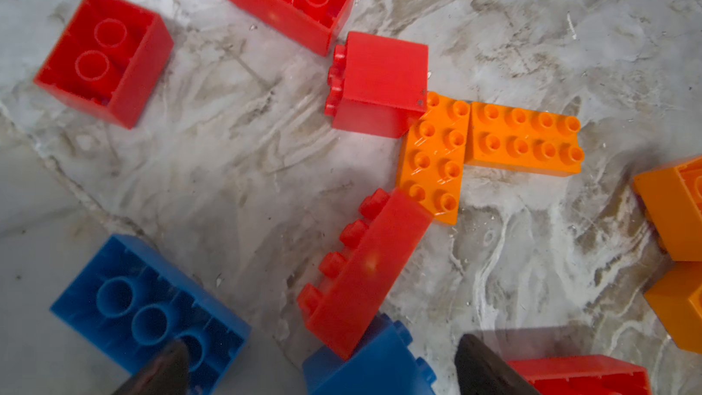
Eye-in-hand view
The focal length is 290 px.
Prompt: Is the blue lego at (131, 302) inside 0.028 meters of the manipulator's finger tips?
Response: Nope.

